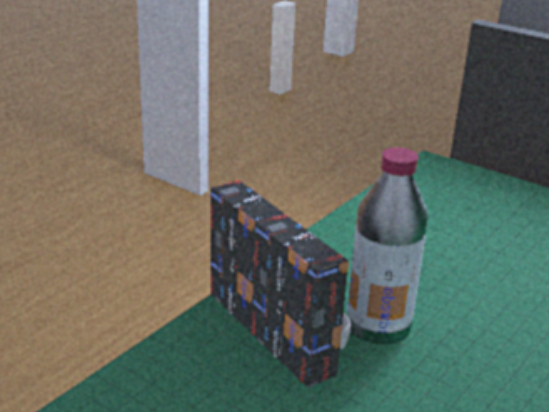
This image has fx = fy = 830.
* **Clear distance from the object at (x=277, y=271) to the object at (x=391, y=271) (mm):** 50
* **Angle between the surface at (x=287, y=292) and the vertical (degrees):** 0
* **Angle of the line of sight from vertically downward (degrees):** 61
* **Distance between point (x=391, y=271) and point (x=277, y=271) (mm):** 103
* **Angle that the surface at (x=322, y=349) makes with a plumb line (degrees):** 0
